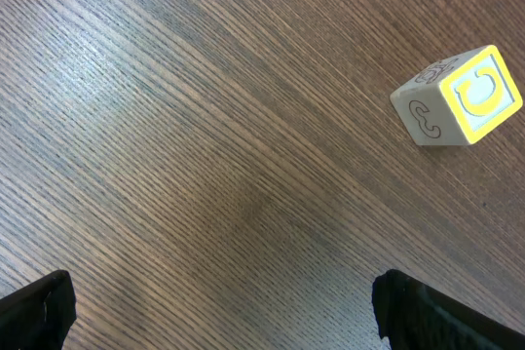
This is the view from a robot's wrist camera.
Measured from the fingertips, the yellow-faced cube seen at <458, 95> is 116 millimeters away.
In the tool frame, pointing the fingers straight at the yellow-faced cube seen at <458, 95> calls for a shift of 91 millimeters right and 46 millimeters up.
